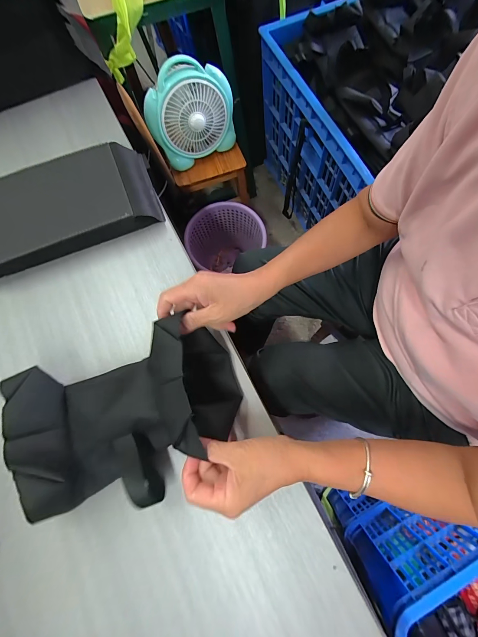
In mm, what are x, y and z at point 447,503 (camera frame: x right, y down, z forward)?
(226, 198, 297)

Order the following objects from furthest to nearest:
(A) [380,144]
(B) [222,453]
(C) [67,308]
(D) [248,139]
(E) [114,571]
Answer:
(D) [248,139] > (A) [380,144] > (C) [67,308] > (E) [114,571] > (B) [222,453]

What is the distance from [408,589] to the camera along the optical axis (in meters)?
0.469

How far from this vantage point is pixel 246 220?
1.025m

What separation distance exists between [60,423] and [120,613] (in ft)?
0.733

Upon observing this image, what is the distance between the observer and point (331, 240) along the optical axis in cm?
38.3

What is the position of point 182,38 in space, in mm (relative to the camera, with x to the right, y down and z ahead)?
(-234, -1200, 1182)

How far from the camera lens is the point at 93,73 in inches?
22.06

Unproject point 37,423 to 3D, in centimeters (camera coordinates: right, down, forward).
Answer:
(-22.2, 11.5, 34.4)

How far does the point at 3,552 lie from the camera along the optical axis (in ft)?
1.248

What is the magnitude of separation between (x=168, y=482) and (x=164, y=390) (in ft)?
0.476

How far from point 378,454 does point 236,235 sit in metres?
0.989

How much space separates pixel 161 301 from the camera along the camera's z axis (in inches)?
14.04

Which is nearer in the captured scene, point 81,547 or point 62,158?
point 81,547

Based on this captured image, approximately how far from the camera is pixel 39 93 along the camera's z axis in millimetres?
551

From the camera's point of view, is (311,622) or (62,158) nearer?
(311,622)

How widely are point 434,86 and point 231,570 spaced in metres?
1.126

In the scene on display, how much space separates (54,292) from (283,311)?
0.394m

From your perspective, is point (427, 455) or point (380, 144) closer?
point (427, 455)

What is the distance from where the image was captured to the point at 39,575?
1.218 feet

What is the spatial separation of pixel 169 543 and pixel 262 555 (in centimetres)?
11.2

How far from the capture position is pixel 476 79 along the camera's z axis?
181 mm

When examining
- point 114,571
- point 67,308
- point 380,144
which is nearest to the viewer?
point 114,571
